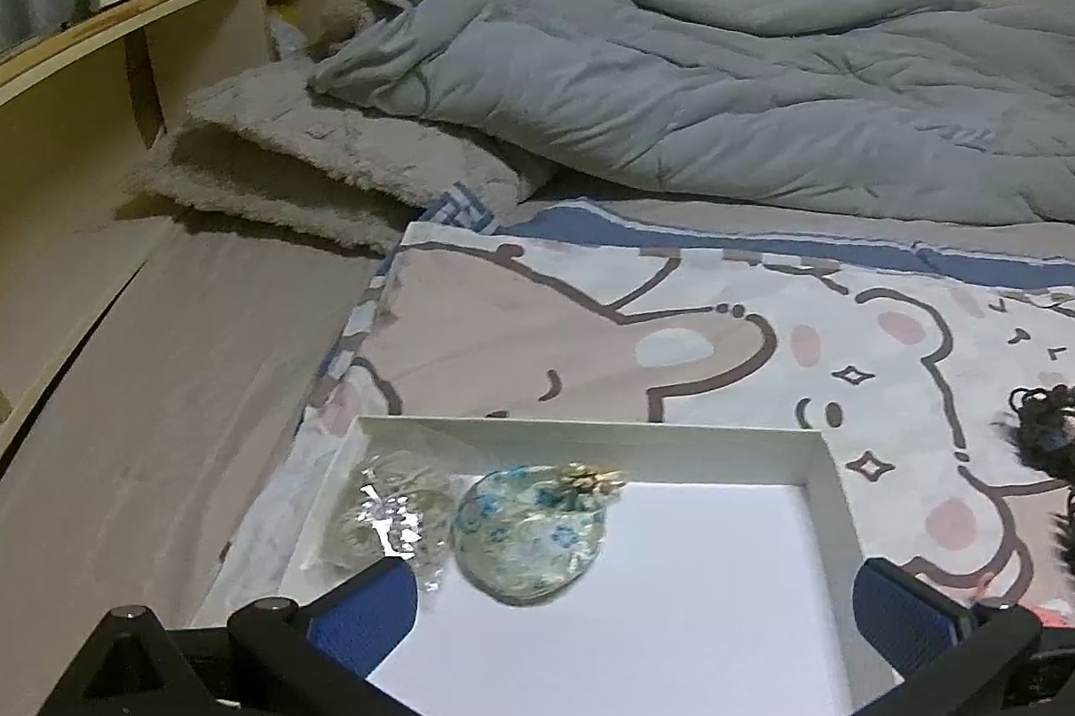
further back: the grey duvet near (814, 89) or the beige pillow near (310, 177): grey duvet
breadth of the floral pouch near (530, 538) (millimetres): 89
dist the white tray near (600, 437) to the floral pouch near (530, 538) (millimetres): 86
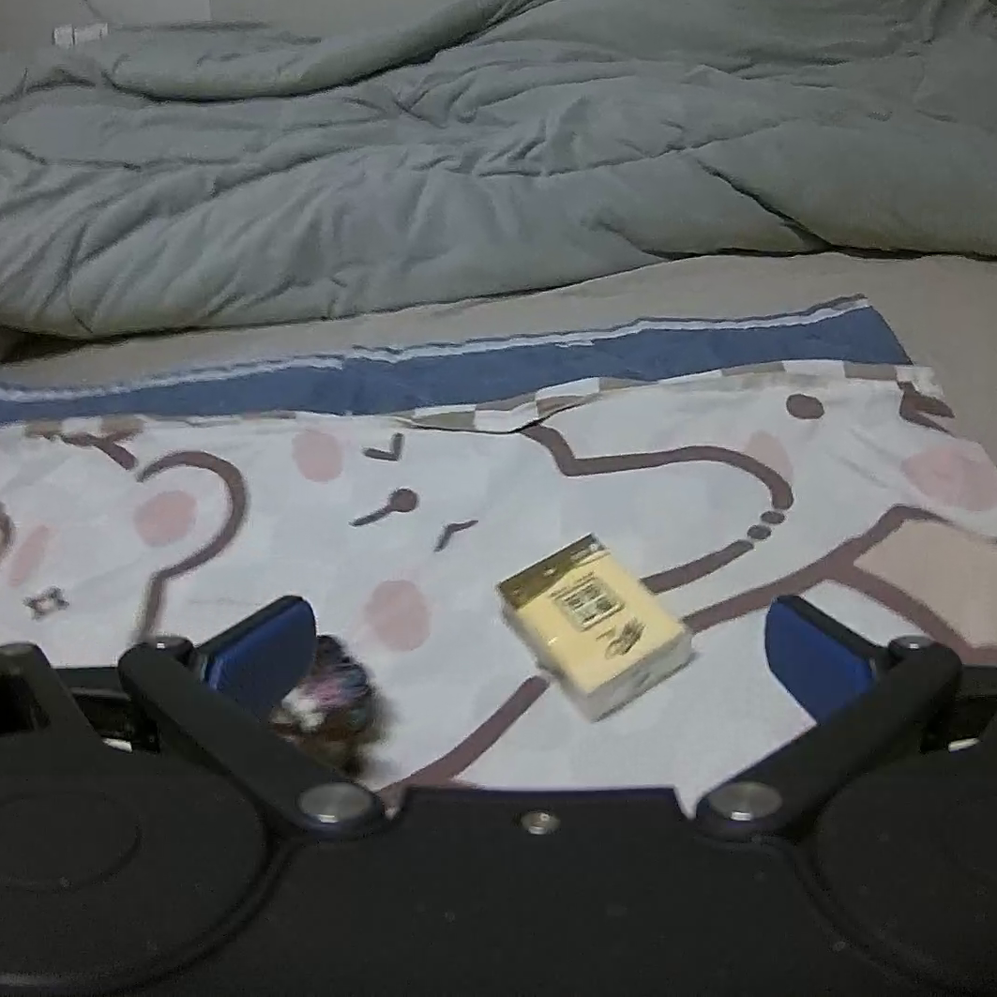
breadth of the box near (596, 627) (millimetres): 55
